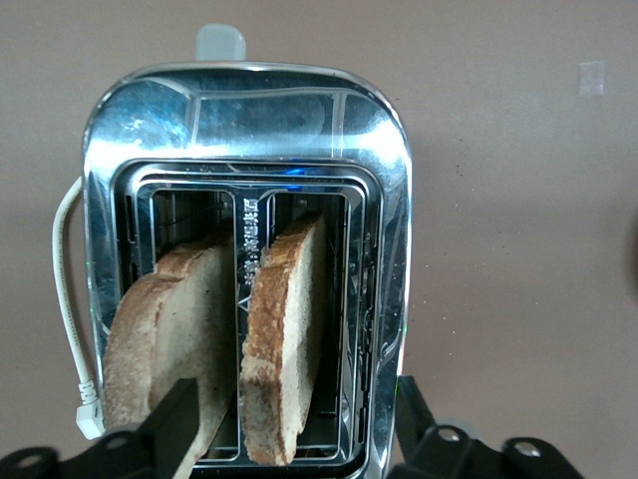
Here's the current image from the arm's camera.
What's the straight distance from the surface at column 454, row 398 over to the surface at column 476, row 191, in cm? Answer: Around 21.6 centimetres.
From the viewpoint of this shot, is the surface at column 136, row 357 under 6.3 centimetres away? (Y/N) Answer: N.
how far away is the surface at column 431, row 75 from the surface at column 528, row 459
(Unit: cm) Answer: Around 31.7 centimetres.
